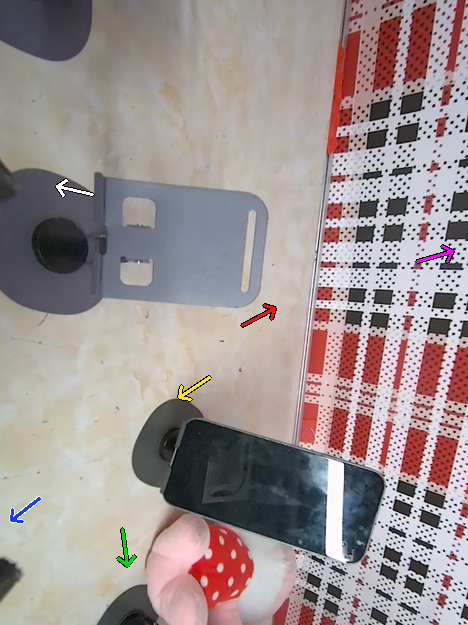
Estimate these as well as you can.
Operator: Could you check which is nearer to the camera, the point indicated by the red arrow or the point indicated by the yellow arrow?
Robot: The point indicated by the yellow arrow is closer to the camera.
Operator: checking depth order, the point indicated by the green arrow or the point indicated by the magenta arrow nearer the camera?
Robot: The point indicated by the green arrow is nearer.
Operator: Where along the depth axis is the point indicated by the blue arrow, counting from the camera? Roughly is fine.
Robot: Close to 223 mm.
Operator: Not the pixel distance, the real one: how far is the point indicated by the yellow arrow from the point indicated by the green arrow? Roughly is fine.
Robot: Roughly 160 mm in a straight line.
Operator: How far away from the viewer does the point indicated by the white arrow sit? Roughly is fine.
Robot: It's roughly 239 mm from the lens.
